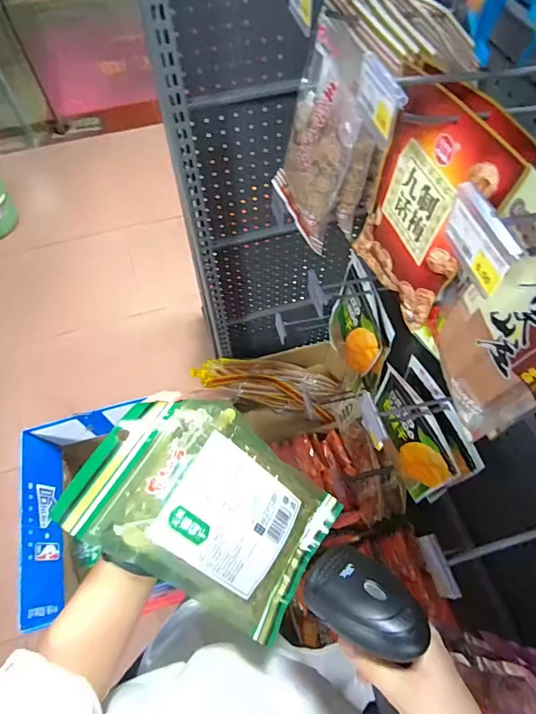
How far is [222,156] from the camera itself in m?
0.74

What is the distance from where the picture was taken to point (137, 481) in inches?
13.30

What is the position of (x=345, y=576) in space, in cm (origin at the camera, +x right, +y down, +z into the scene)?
(6.1, 17.4, 32.8)

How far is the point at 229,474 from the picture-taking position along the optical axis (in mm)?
371

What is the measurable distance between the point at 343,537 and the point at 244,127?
3.027ft

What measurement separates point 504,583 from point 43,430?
2.749ft

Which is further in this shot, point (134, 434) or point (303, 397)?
point (303, 397)

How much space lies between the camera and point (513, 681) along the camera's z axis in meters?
0.47

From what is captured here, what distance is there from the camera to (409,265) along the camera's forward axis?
0.47 m

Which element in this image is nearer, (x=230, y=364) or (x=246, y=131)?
(x=246, y=131)

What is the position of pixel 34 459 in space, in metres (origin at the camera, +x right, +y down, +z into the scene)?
(-0.402, 0.177, 0.714)

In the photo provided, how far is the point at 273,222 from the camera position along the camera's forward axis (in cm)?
90.0

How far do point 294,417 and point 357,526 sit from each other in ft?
1.18

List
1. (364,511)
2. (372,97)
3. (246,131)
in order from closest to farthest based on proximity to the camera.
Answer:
1. (372,97)
2. (246,131)
3. (364,511)

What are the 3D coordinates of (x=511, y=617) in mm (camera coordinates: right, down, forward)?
(405, 434, 689)

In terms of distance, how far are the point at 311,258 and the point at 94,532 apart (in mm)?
863

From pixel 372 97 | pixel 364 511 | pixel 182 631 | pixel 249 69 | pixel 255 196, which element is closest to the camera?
pixel 372 97

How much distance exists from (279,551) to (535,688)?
1.074 feet

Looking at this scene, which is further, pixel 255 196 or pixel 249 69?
pixel 255 196

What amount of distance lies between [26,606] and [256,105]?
85.6 cm

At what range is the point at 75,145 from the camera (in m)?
2.14

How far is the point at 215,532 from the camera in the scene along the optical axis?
1.179 feet

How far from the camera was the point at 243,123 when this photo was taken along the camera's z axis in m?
0.70
